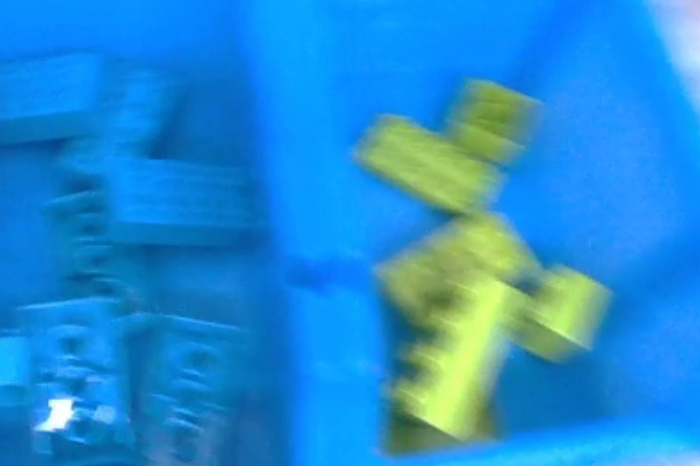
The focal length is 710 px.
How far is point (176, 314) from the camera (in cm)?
31.5
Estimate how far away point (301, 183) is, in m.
0.23
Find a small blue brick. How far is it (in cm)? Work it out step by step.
Location: (49, 97)
Opposite edges: (32, 59), (39, 141)
Apparent span = sqrt((39 - 32)**2 + (141 - 59)**2) = 82 px
Real span ~ 3.8 cm
Depth = focal length * real span / apparent span = 710 * 3.8 / 82 = 32.9 cm
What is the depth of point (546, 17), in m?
0.34
